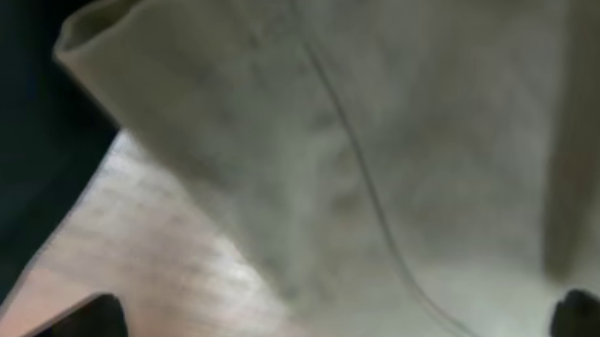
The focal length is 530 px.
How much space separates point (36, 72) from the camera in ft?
0.331

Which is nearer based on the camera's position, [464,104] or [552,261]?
[464,104]

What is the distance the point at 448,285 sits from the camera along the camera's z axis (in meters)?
0.139

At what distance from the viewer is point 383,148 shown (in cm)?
11.7

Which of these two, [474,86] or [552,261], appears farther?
[552,261]

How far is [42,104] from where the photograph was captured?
105 mm

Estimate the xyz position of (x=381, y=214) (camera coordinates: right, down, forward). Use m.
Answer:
(0.020, 0.011, 0.126)

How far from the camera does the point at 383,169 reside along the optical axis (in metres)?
0.120

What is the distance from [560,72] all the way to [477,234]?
0.045 metres

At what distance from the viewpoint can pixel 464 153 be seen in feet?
0.387

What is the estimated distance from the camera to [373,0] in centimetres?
10.1

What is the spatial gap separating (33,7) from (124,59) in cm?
1.7

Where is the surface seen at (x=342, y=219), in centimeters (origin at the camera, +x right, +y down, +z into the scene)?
(1.1, 1.2, 12.8)

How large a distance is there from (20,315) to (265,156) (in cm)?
8.0

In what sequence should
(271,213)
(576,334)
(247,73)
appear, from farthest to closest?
1. (271,213)
2. (247,73)
3. (576,334)

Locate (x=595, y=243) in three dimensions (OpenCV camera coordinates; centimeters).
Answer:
(7.7, 2.0, 13.2)

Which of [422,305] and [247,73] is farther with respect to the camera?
[422,305]

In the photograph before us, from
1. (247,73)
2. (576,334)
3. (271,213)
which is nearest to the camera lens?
(576,334)

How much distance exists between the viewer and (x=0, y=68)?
3.89 inches

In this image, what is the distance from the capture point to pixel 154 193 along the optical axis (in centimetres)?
12.5

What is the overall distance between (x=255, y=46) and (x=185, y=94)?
0.68 inches

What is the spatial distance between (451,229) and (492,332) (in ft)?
0.139
